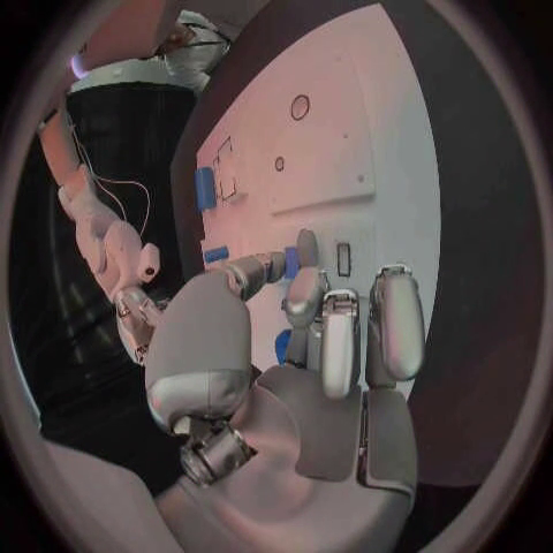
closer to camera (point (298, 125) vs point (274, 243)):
Point (298, 125).
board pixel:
(346, 115)
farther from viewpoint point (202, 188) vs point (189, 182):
Point (189, 182).
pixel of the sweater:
Not found.
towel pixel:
Towel not found.
